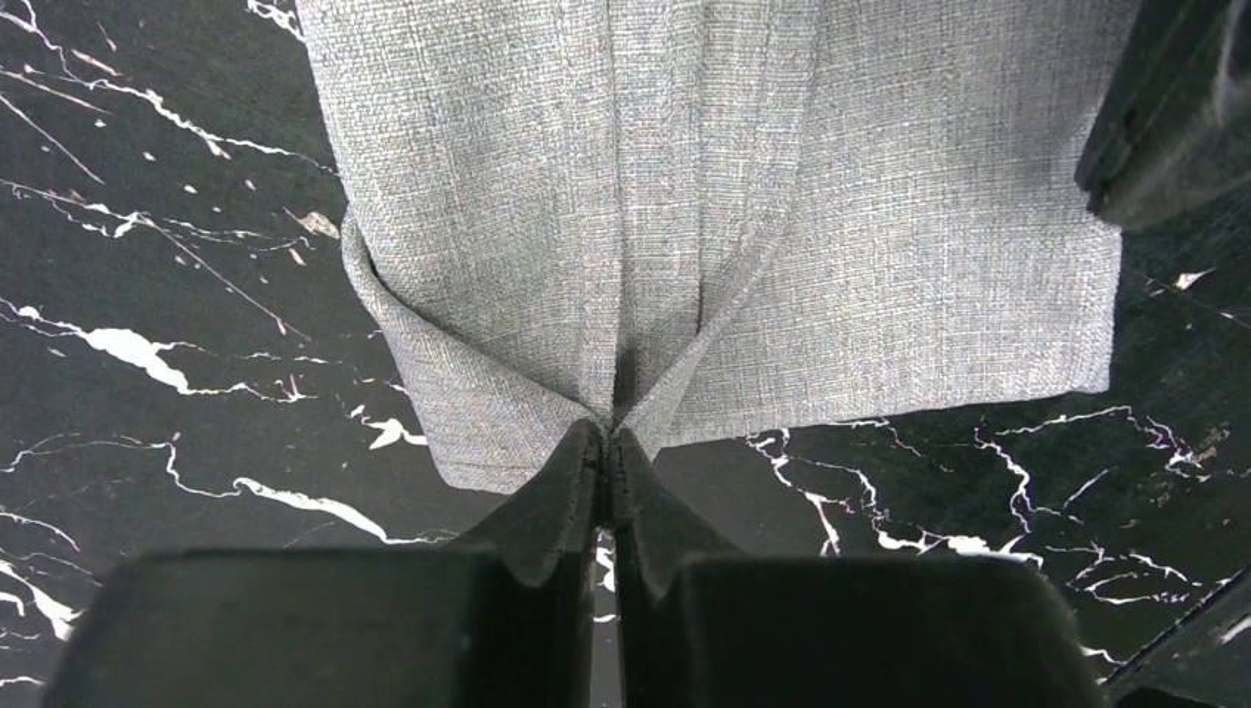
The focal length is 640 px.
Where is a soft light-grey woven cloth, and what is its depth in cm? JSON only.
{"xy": [719, 210], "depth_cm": 14.5}
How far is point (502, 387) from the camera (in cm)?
15.7
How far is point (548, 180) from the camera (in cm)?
14.0
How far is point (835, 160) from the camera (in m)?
0.14
